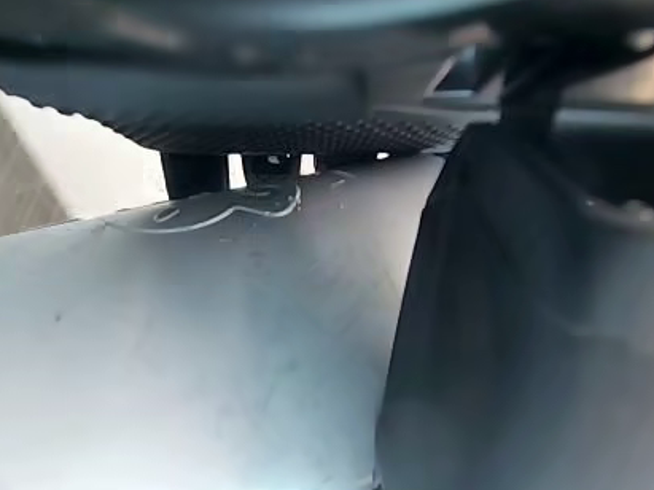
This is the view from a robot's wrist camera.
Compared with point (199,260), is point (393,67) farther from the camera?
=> no
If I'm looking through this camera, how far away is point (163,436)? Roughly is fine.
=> 3 in
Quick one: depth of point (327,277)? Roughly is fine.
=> 3 in
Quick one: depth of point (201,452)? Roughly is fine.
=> 3 in
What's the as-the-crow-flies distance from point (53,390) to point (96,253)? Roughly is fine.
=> 1 in
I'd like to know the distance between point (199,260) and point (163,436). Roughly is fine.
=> 1 in
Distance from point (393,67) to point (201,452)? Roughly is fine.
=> 2 in
